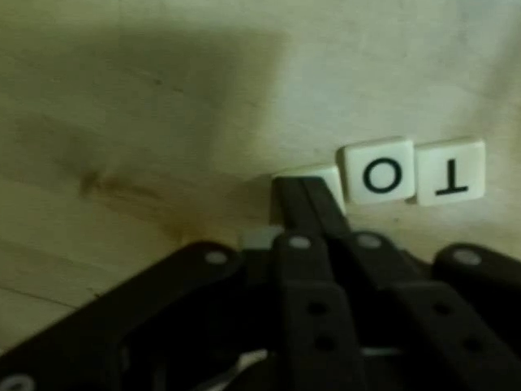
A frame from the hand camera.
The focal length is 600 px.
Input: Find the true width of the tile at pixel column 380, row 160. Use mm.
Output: 19 millimeters
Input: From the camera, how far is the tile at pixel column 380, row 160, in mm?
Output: 168 millimeters
